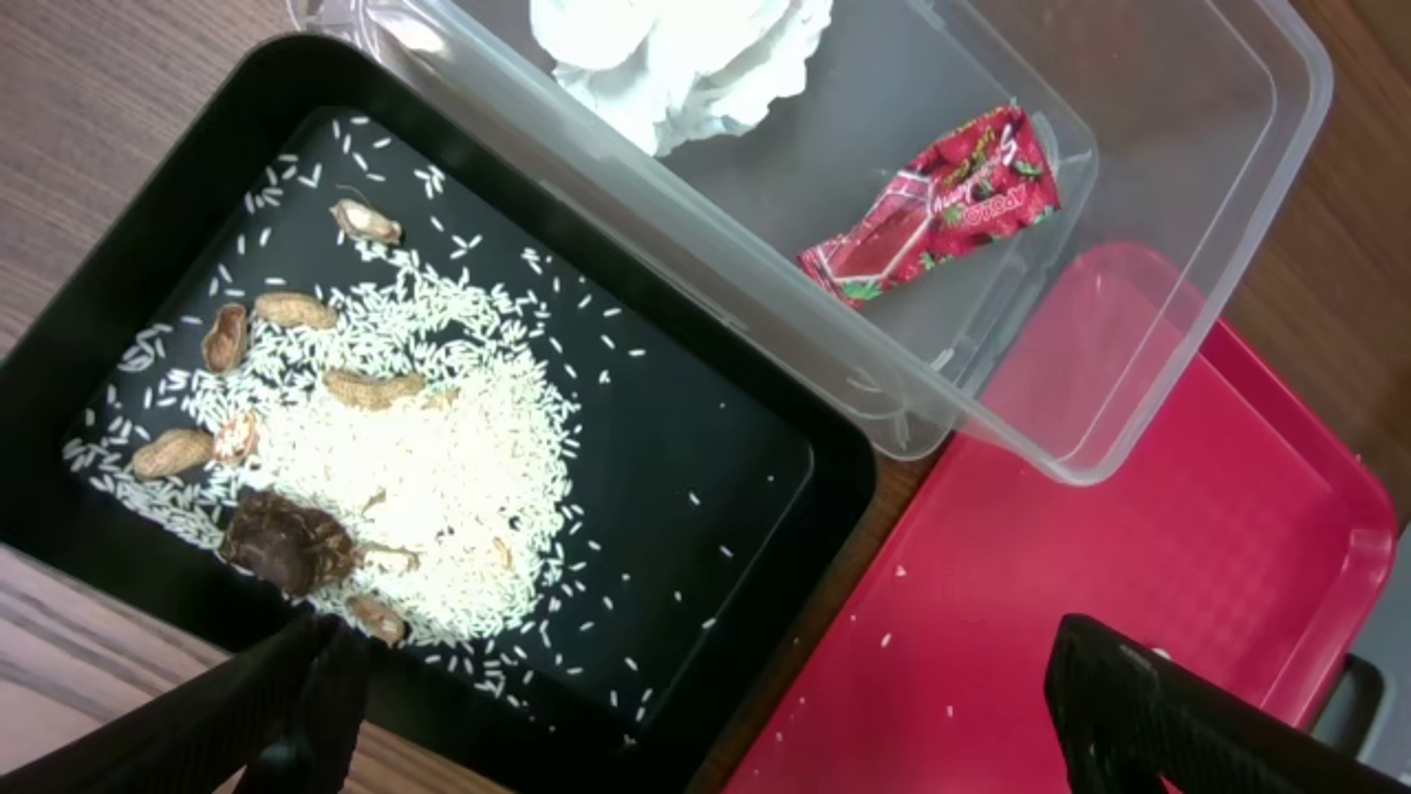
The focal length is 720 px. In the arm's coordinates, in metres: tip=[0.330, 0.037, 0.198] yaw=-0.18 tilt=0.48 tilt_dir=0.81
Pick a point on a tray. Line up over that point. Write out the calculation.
Tray: pixel (708, 433)
Where the gripper would land: (565, 451)
Offset right in the image ≈ 0.062 m
Offset up in the image ≈ 0.006 m
Image right, in the arm's axes = (cos(yaw), sin(yaw)) = (cos(-0.18), sin(-0.18)) = (0.984, -0.179)
Image up, in the arm's axes = (-sin(yaw), cos(yaw)) = (0.179, 0.984)
Move = offset right · image right + offset up · image up = 0.062 · (0.984, -0.179) + 0.006 · (0.179, 0.984) = (0.062, -0.005) m
New position = tip + move = (0.330, 0.037) + (0.062, -0.005) = (0.392, 0.032) m
Length of the move = √(0.062² + (-0.005)²) = 0.062 m
Lined up to begin with (within 0.02 m)? 0.062 ≥ 0.02, so no
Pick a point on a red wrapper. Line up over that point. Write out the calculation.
Red wrapper: pixel (973, 190)
Where the gripper would land: (565, 451)
Offset right in the image ≈ 0.178 m
Offset up in the image ≈ 0.115 m
Image right, in the arm's axes = (cos(yaw), sin(yaw)) = (cos(-0.18), sin(-0.18)) = (0.984, -0.179)
Image up, in the arm's axes = (-sin(yaw), cos(yaw)) = (0.179, 0.984)
Move = offset right · image right + offset up · image up = 0.178 · (0.984, -0.179) + 0.115 · (0.179, 0.984) = (0.196, 0.081) m
New position = tip + move = (0.330, 0.037) + (0.196, 0.081) = (0.526, 0.118) m
Length of the move = √(0.196² + 0.081²) = 0.212 m
Lined up to begin with (within 0.02 m)? 0.212 ≥ 0.02, so no
